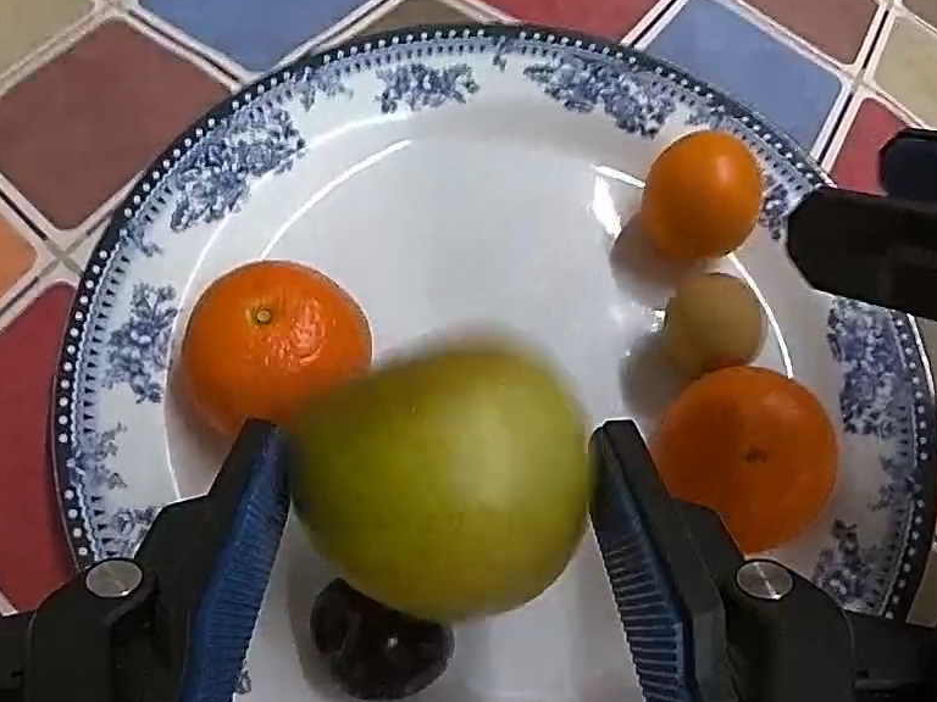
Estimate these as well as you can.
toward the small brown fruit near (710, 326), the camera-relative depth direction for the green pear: farther
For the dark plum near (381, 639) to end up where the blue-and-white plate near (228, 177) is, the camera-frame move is 0.044 meters left, 0.088 meters up and 0.067 meters forward.
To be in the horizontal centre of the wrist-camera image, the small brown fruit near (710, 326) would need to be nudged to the left.
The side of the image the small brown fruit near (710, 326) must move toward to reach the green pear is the left.
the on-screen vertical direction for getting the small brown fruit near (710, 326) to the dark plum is down
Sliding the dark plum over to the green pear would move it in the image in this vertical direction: up.
